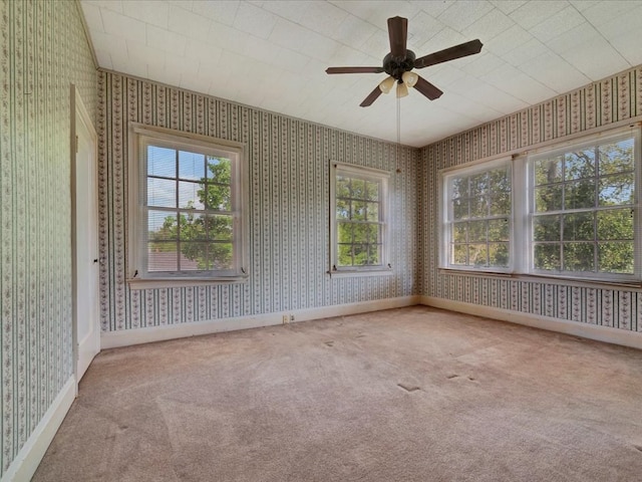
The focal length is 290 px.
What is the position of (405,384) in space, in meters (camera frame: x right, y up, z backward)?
(0.62, -1.05, -2.16)

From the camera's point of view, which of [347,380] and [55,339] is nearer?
[55,339]

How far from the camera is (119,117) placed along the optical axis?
9.89ft

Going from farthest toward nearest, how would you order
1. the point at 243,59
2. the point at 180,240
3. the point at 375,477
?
the point at 180,240
the point at 243,59
the point at 375,477

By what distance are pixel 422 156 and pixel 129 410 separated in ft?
17.0

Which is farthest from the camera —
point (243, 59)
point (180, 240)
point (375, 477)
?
point (180, 240)

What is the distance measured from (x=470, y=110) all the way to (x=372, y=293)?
2902 mm

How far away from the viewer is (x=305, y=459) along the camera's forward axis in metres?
1.39

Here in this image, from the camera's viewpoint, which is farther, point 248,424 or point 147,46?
point 147,46

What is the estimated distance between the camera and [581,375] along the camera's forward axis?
2.31m

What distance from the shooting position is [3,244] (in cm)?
116

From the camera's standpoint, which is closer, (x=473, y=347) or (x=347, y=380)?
(x=347, y=380)

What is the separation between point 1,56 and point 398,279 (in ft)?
15.8

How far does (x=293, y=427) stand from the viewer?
164cm

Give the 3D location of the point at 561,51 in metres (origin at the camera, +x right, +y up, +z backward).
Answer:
(2.16, 1.70, -2.65)

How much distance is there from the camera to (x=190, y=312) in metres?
3.32

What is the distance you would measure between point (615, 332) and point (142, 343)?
4.90 m

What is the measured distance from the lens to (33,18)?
1.49 metres

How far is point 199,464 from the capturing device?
1.36 meters

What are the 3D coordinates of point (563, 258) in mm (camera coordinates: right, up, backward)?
(2891, -209, -3510)

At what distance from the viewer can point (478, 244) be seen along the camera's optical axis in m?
4.41

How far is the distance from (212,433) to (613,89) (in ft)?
15.5

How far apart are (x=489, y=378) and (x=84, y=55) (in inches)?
164
